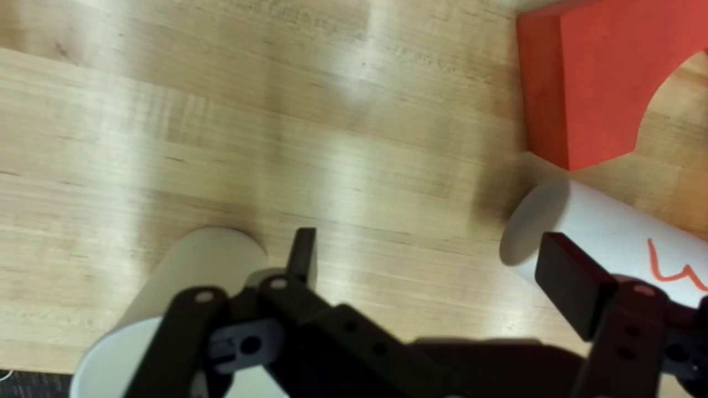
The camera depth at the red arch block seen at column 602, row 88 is 0.188 metres.
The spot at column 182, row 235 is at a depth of 0.217 metres.
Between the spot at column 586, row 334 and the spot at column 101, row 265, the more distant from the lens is the spot at column 101, row 265.
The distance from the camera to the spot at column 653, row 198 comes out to 0.260 metres.
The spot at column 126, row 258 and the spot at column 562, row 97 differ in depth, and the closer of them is the spot at column 562, row 97.
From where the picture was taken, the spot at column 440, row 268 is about 0.254 metres away.
